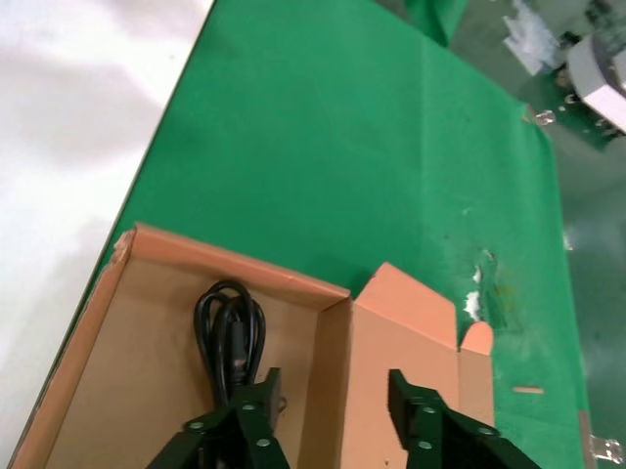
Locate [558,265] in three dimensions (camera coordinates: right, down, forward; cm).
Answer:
(36.5, 4.2, 57.1)

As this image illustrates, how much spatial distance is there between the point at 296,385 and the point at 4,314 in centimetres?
21.7

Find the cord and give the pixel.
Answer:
[230, 337]

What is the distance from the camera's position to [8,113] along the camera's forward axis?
282mm

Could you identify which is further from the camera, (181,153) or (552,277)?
(552,277)

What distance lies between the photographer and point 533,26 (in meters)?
2.727

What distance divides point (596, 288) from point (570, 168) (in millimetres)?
757

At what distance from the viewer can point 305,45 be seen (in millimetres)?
473

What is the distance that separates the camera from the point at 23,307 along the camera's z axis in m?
0.250

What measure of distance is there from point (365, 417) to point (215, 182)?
0.239 metres

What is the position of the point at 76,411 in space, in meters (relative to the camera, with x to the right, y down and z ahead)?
(-0.156, 0.114, 0.248)

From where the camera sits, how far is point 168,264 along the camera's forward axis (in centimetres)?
30.4

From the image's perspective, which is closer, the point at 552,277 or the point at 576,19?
the point at 552,277

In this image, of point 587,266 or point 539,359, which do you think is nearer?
point 539,359

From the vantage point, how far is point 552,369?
0.485m

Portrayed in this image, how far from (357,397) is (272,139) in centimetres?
26.2

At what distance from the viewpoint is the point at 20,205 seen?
10.51 inches

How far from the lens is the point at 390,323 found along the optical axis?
34.8cm
